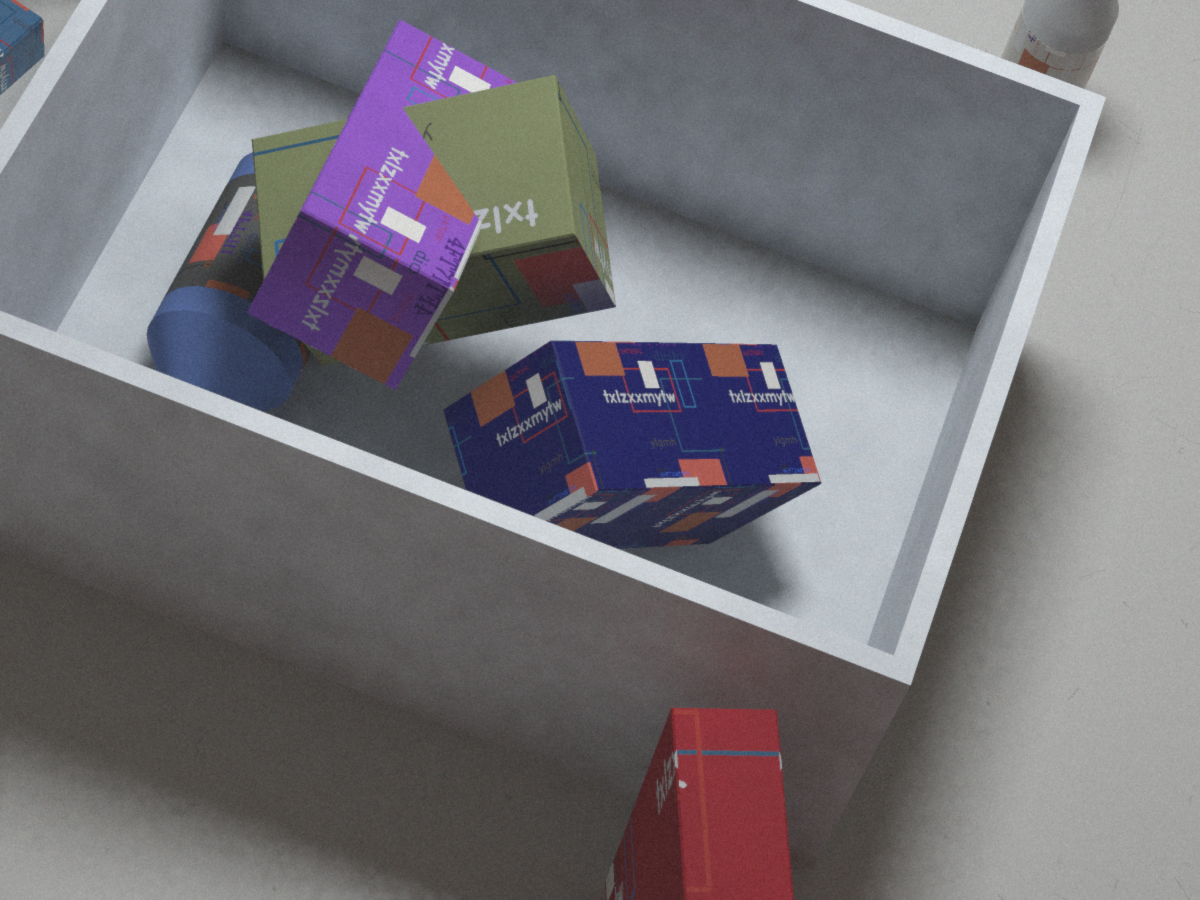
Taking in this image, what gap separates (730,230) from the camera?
1.320 meters

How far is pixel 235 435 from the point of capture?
1.040 meters

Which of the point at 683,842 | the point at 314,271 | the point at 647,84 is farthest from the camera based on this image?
the point at 647,84

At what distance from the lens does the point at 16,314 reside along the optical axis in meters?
1.169

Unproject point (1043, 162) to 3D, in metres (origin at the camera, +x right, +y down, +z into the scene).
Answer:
(0.191, -0.124, 1.210)

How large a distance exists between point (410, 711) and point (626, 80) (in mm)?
303

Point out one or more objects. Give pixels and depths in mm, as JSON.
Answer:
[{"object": "box", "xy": [637, 439], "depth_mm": 1119}]

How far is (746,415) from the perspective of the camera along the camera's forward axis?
117.0 centimetres

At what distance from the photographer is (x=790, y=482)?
1.171 metres

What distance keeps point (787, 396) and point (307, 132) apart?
231 millimetres

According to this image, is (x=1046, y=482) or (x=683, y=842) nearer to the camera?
(x=683, y=842)

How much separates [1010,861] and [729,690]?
0.603 ft

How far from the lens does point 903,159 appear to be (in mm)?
1239

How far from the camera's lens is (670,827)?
1001 millimetres

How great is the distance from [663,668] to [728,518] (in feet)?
0.463

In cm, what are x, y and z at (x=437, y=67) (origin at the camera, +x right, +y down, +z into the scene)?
(-6.7, -15.8, 115.9)

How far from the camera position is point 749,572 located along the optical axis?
122.8 cm

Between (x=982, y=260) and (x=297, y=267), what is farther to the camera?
(x=982, y=260)
